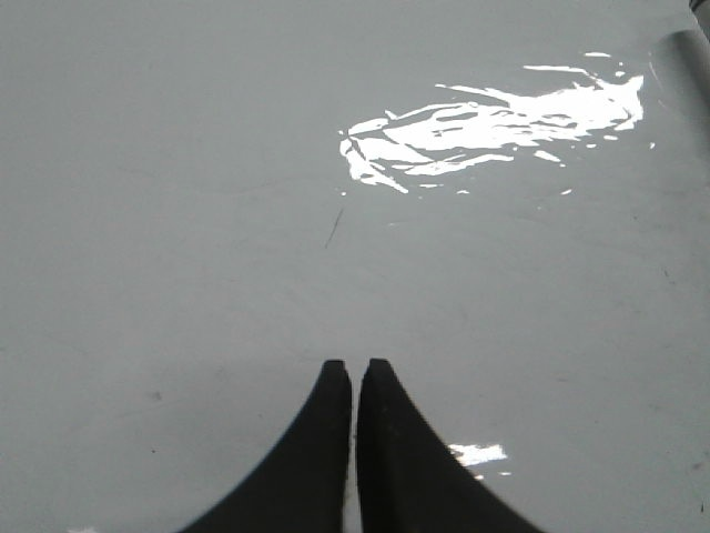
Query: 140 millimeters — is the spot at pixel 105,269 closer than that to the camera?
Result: No
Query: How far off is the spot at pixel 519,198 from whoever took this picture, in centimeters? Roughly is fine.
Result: Approximately 21 centimeters
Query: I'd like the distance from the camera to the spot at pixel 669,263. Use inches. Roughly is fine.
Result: Approximately 8 inches
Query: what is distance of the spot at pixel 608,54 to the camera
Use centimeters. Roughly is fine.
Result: Approximately 23 centimeters
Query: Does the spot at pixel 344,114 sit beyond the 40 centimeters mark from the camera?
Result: No
